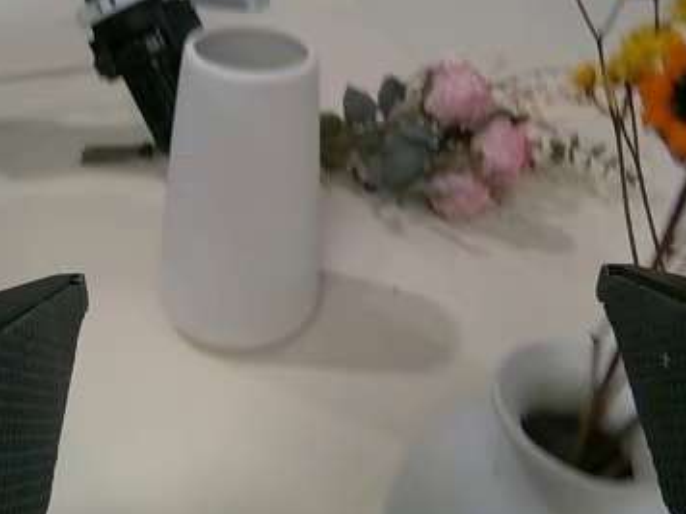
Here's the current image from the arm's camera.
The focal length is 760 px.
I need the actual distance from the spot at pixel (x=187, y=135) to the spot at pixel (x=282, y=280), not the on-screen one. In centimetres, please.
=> ~7.7 cm
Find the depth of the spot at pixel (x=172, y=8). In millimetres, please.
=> ~400 mm
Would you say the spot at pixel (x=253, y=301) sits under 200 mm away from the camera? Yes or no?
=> no
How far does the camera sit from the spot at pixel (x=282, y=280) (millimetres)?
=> ~336 mm
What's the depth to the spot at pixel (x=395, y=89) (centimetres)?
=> ~45.3 cm
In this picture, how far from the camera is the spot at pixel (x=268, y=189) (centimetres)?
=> ~30.7 cm
